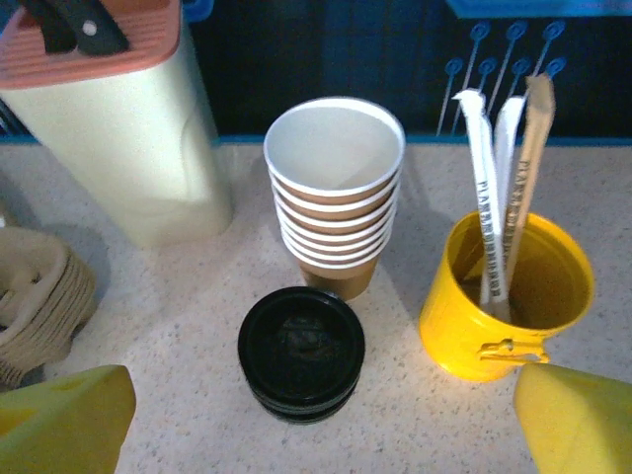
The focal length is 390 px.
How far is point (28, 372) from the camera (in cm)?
33.5
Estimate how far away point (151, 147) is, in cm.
30.7
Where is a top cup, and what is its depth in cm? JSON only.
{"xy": [334, 148], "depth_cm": 28.5}
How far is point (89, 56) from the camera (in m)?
0.26
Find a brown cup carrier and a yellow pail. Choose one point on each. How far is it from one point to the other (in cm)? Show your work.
Brown cup carrier: at (46, 285), depth ≈ 29.1 cm
Yellow pail: at (479, 348), depth ≈ 26.5 cm
Gap across the image ≈ 31.9 cm
Depth gap = 29.1 − 26.5 = 2.6 cm
Distance = √(gap across the image² + depth gap²) = √(31.9² + 2.6²) = 32.0 cm
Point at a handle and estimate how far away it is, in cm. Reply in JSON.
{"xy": [508, 351], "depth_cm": 24.8}
